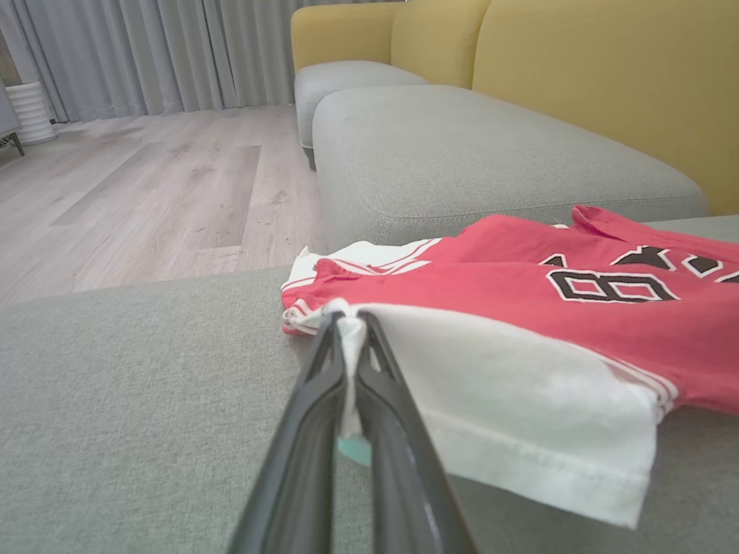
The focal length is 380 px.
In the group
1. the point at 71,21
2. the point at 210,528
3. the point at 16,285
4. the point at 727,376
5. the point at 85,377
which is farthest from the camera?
the point at 71,21

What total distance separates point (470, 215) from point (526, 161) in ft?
0.532

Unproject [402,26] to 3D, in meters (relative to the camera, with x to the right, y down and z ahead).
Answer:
(0.179, -1.400, 2.144)

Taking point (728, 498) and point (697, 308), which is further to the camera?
point (697, 308)

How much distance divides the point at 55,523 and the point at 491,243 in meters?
0.306

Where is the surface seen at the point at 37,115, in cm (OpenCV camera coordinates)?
(-217.2, -106.3, 230.4)

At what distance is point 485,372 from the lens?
0.121 metres

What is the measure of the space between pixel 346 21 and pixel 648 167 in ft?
7.431

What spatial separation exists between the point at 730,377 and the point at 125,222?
1525mm

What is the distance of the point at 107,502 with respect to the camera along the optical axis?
149mm

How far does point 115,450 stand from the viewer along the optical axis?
6.71 inches

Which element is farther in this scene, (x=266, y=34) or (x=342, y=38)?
(x=266, y=34)

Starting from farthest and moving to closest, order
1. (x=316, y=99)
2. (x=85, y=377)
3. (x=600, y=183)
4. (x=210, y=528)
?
(x=316, y=99) → (x=600, y=183) → (x=85, y=377) → (x=210, y=528)

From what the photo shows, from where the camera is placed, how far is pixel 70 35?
2663 millimetres

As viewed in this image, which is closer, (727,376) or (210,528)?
(210,528)

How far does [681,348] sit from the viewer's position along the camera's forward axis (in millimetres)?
178

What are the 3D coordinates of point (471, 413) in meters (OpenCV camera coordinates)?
(0.033, 0.044, 0.121)

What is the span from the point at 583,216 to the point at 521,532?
321 mm

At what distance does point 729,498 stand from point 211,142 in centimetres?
246.2

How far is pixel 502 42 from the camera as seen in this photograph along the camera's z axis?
4.002 feet

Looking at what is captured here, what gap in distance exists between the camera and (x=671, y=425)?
175 millimetres

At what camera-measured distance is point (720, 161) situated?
607mm

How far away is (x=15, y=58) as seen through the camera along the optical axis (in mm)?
2400
